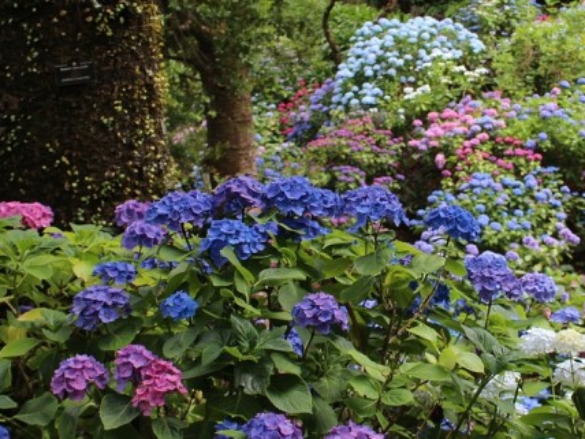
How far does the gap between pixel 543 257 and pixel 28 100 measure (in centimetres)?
297

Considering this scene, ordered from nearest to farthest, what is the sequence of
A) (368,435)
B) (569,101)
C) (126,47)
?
(368,435), (126,47), (569,101)

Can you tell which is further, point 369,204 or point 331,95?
point 331,95

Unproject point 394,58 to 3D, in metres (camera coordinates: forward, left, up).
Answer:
(8.00, -0.76, 1.20)

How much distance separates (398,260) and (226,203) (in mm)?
396

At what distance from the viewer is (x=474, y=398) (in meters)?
2.27

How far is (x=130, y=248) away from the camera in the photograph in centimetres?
236

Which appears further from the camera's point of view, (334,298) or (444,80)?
(444,80)

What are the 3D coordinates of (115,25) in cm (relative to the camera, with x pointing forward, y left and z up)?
(347, 56, 61)

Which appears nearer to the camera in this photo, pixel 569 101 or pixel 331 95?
pixel 569 101

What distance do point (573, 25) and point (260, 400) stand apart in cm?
711

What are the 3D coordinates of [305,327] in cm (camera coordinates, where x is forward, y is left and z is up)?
(216, -3, -22)

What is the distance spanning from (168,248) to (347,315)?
41 cm

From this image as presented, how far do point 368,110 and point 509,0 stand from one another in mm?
2775

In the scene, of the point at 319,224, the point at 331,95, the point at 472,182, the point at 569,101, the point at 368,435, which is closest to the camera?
the point at 368,435

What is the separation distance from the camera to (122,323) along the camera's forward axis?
7.45ft

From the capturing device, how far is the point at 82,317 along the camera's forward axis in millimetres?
2191

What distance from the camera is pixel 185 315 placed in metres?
2.12

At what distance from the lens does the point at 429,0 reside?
12.2m

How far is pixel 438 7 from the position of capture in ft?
38.4

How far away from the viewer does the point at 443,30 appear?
27.6 ft

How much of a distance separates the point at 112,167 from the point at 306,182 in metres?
1.33

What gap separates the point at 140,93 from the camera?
3.54 metres
